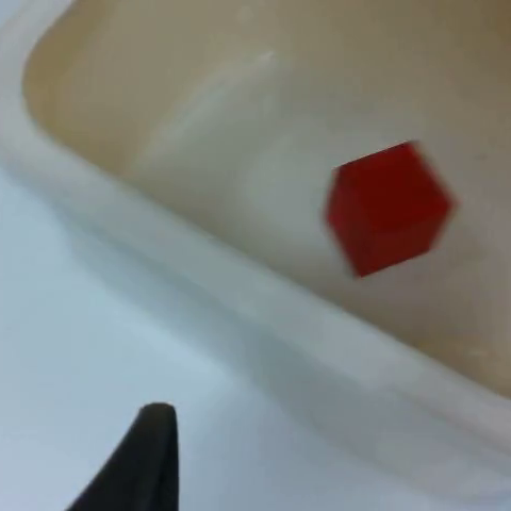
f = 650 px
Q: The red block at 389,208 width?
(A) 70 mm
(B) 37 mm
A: A
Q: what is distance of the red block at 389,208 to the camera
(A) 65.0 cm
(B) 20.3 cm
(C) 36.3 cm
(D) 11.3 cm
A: C
